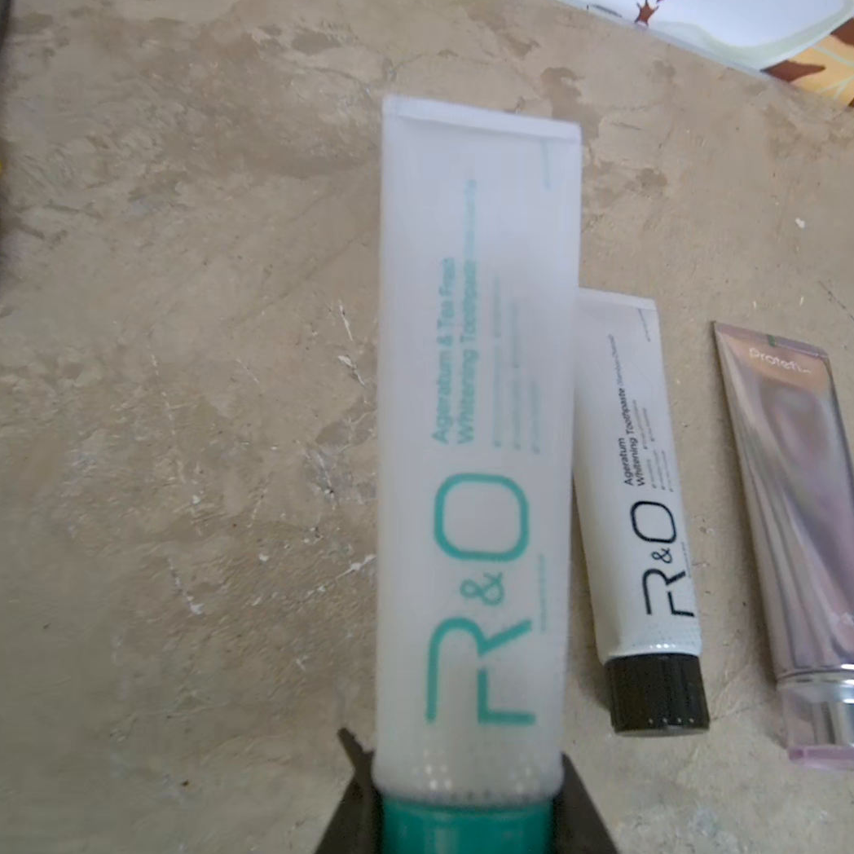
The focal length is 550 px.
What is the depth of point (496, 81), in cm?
27.0
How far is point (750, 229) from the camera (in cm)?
26.8
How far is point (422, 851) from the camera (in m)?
0.070
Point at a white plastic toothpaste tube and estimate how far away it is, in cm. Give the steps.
Position in the image: (624, 442)
Edge pixels: (602, 291), (662, 734)
Size in pixels = sqrt((662 - 602)^2 + (734 - 291)^2) = 447 px
Physical size ≈ 16.1 cm
Distance = focal length * physical size / size in pixels = 550 * 16.1 / 447 = 19.8 cm
